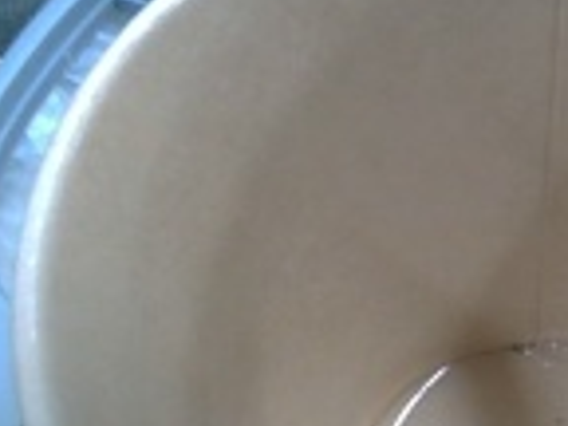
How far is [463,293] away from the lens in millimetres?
168

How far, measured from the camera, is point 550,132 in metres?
0.14

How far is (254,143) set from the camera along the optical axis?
10.9 cm

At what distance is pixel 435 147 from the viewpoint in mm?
139

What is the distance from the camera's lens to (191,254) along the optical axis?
0.328 feet

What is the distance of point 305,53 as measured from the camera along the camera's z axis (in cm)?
10.8

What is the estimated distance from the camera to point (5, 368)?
173mm

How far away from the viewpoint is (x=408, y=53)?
0.12 m

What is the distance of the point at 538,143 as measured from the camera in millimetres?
142
